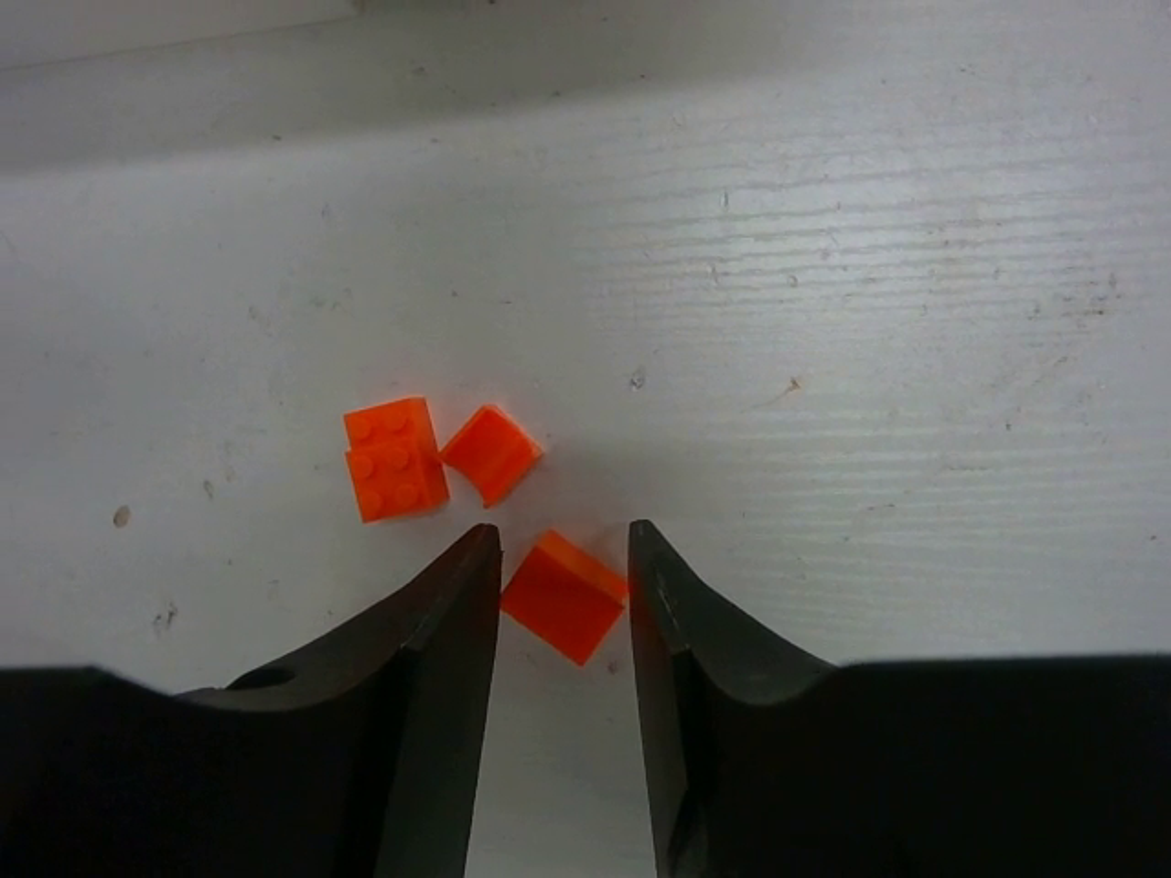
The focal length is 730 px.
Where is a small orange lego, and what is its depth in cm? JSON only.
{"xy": [392, 458], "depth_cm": 15.2}
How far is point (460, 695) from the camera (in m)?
0.109
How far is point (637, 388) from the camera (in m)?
0.157
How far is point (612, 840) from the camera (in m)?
0.166
